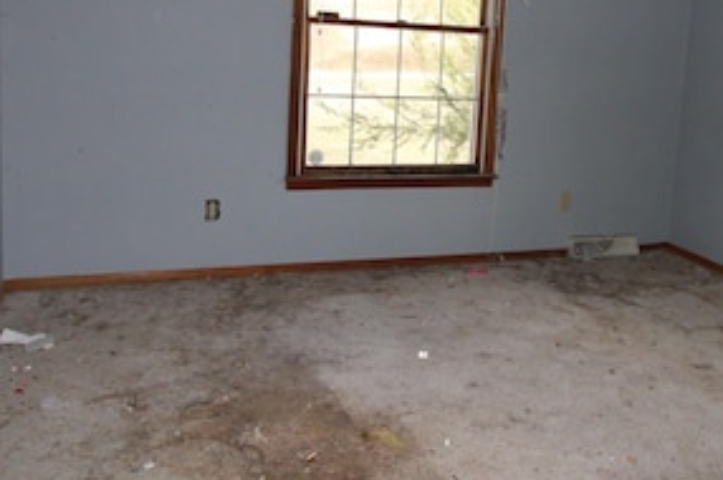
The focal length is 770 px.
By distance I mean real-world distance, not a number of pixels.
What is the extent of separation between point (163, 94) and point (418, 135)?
4.69 ft

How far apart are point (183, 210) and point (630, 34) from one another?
114 inches

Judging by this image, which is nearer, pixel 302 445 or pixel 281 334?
pixel 302 445

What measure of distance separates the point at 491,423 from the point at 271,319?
1.29 metres

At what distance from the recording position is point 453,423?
2778 mm

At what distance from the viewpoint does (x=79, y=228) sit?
13.2ft

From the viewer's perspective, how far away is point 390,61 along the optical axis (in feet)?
14.0

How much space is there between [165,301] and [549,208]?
233 centimetres

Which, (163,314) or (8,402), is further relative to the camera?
(163,314)

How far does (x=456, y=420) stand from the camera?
2.80 meters

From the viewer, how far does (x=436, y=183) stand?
4.47m

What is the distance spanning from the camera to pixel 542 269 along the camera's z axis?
15.0 ft

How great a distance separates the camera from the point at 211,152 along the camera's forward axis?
4.08 m

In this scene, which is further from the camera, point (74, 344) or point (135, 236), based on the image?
point (135, 236)

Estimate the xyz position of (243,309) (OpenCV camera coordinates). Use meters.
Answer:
(-0.54, 0.31, 3.80)

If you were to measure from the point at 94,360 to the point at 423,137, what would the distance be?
7.09 ft

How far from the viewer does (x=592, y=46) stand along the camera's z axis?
4565 mm

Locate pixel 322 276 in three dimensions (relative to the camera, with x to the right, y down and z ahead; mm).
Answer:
(-197, 186, 4327)

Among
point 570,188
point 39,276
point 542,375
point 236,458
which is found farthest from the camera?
point 570,188

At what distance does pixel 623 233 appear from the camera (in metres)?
4.92

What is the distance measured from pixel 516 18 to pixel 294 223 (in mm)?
1746

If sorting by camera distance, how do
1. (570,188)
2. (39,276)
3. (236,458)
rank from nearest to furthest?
(236,458), (39,276), (570,188)

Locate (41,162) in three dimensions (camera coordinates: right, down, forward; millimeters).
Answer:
(-1520, -388, 3872)
